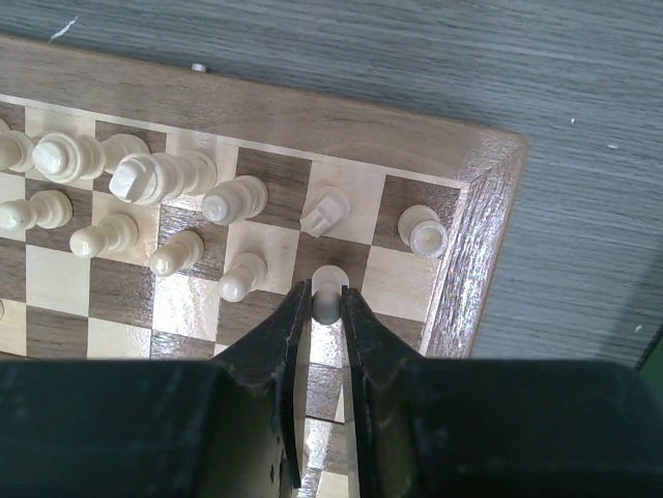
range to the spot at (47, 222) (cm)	17
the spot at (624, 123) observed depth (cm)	18
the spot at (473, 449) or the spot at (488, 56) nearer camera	spot at (473, 449)
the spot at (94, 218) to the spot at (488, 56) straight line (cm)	18
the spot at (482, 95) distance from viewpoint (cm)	18
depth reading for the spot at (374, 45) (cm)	17
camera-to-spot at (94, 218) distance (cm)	18
